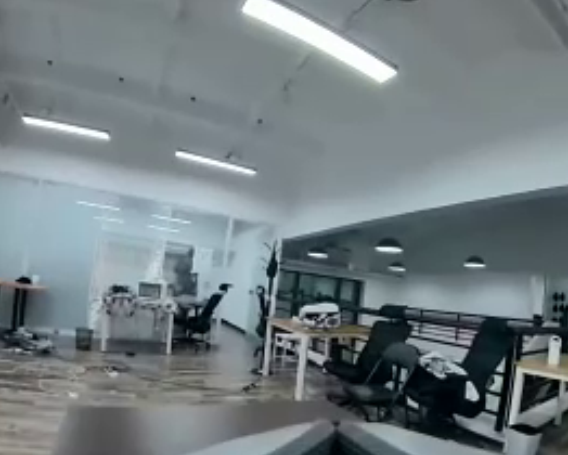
<question>Depth to the point at (x=397, y=321), please.</question>
<answer>2.93 m</answer>
<question>Could you work out the distance between the point at (x=202, y=157) and the point at (x=367, y=27)?</question>
<answer>2.60 m</answer>
<question>From the camera's point of view, which is nearer: the point at (x=285, y=109) or the point at (x=137, y=126)?</question>
<answer>the point at (x=285, y=109)</answer>
<question>What's the depth of the point at (x=202, y=157) in this frame?</question>
<answer>4.34 m</answer>
<question>Quick one: the point at (x=367, y=27) or the point at (x=521, y=22), which is farther out from the camera?</question>
<answer>the point at (x=367, y=27)</answer>
<question>What's the distance to the point at (x=274, y=20) from the camera position?</question>
<answer>1.88 m</answer>
<question>Length of the straight line joining the point at (x=397, y=321) and the point at (x=137, y=126)?</question>
<answer>4.71 m</answer>
